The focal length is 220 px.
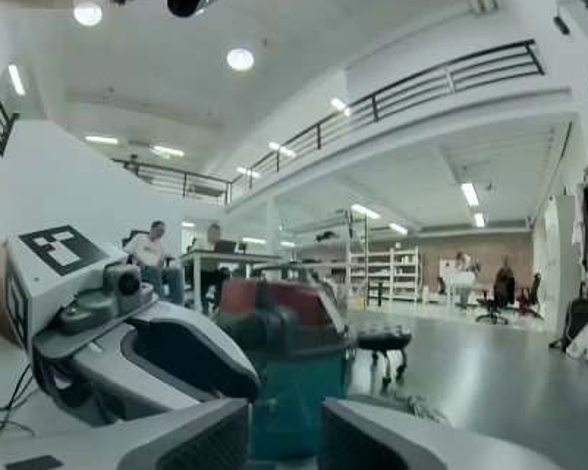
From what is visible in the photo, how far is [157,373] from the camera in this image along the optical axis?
10.0 cm

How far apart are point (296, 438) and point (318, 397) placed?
0.292 ft

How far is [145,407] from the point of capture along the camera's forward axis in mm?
81

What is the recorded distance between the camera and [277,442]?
26.9cm

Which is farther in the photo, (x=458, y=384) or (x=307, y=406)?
(x=458, y=384)

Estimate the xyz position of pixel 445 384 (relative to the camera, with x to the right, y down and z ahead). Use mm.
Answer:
(655, 584, 689)

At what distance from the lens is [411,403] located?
1.817ft

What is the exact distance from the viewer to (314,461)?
0.258 metres

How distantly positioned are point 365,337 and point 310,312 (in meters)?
0.545

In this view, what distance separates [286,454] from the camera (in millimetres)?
265

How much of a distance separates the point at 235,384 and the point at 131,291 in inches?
4.33

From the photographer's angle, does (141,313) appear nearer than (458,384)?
Yes

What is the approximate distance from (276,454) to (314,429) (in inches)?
3.42

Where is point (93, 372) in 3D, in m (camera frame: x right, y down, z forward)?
(-0.119, 0.073, 0.083)

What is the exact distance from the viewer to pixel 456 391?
0.616 m

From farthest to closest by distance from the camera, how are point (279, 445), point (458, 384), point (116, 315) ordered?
point (458, 384)
point (279, 445)
point (116, 315)

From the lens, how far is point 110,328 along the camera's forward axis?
118 mm

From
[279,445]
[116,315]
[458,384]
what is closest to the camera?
[116,315]

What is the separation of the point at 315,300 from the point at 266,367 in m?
0.138

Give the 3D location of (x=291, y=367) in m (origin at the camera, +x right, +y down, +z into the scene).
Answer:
(-0.003, 0.199, 0.293)

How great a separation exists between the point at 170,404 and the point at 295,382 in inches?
10.25

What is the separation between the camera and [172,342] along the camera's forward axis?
0.483ft
